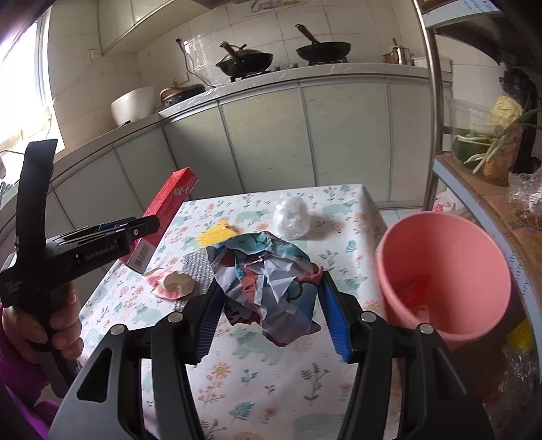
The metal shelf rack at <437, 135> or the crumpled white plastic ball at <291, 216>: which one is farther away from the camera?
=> metal shelf rack
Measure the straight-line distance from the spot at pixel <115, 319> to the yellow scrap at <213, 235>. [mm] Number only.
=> 234
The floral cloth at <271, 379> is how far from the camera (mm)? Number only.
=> 160
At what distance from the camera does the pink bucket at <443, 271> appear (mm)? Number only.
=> 290
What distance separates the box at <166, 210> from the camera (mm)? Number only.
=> 212
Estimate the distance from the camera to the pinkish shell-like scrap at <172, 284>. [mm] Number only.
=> 244
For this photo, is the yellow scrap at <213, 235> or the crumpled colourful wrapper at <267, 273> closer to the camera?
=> crumpled colourful wrapper
